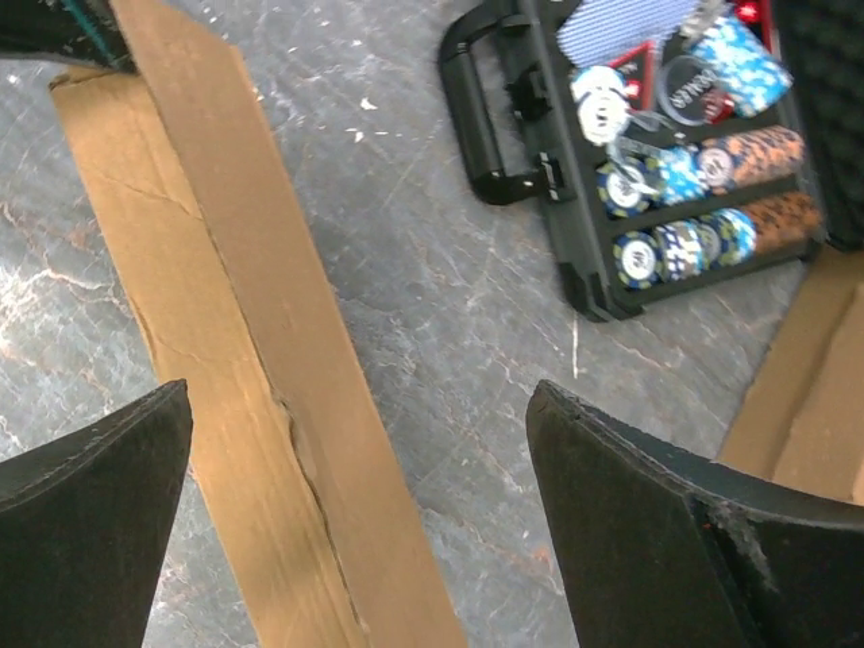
[request] To line up sideways with the box at (833, 435), should the gripper move to the left or to the right?
[reply] Right
[request] Moving the cardboard at (313, 512) horizontally to reach the box at (833, 435): right or left?
[reply] Right
[request] In the picture, do the jaws of the gripper sit to the left or to the right of the chip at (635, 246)?
[reply] Left
[request] vertically in the picture, does the box at (833, 435) go down or up to reach the chip?
[reply] Up
[request] Which way does the cardboard at (313, 512) need to move relative to the camera to reach the chip, farther or closer?
[reply] Farther
[request] Is the box at (833, 435) closer to the camera or farther from it than the cardboard at (313, 512)?
[reply] Farther
